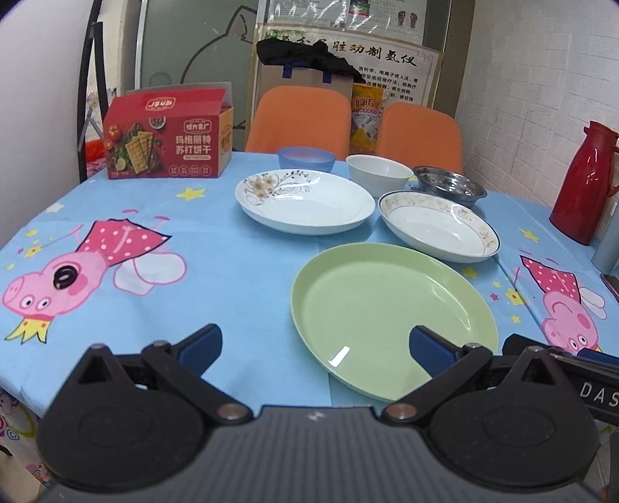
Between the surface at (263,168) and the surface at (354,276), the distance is 32.9 cm.
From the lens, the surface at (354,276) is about 28.2 cm away.
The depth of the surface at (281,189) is 42.1 cm.
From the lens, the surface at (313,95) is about 91.8 cm away.
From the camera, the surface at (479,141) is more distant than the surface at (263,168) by 58.6 cm.
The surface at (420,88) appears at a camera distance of 126.6 cm.
